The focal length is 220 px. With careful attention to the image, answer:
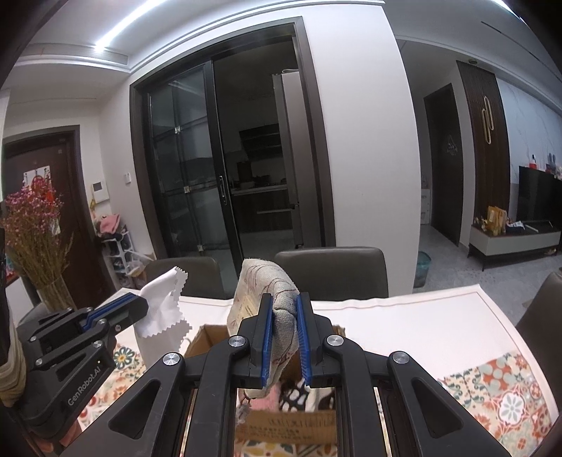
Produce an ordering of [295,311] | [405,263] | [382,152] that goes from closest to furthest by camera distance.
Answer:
[295,311], [382,152], [405,263]

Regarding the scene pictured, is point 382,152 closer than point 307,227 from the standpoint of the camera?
Yes

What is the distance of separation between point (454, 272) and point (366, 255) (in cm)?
184.7

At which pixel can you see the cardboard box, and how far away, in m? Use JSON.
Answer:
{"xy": [284, 427], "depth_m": 0.191}

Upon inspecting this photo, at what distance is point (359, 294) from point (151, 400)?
0.65 meters

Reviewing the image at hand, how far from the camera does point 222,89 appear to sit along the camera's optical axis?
243.1 cm

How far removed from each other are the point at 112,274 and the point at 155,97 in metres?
1.73

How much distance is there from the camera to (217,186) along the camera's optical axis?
4.909 ft

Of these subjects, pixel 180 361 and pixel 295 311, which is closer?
pixel 180 361

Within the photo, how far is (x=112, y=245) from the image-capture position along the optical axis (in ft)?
5.18

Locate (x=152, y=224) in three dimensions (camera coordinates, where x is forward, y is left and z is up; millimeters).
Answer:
(1677, 1178, 162)

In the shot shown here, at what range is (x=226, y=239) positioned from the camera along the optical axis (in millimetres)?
1705

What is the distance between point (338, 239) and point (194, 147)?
1269 mm

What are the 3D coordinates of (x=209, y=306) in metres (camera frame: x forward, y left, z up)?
(0.647, 0.242, -0.205)

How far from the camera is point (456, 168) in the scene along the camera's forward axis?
2016 mm

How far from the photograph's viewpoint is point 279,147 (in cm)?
328.9

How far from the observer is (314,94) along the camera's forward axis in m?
1.08

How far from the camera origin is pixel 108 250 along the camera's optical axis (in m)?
1.59
